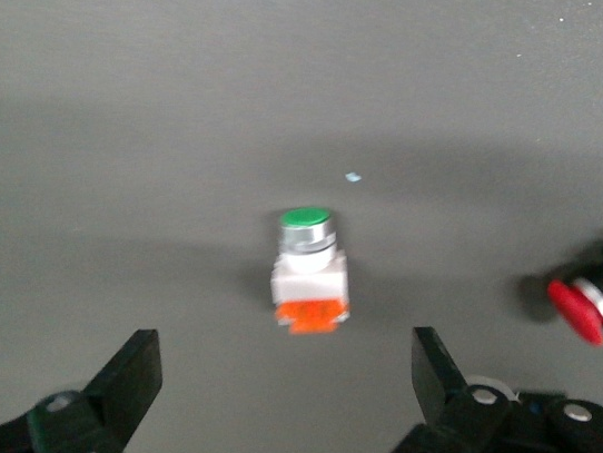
Given the wrist camera frame, should the end effector be moved up or down to point directly at the green button? Answer: Up.
Determine if the end effector, advanced 3 centimeters along its pointing direction, would still be short of the green button. Yes or no? Answer: Yes.
My fingers vs the green button: how far apart, left to right? Answer: Right 0.4 centimeters.
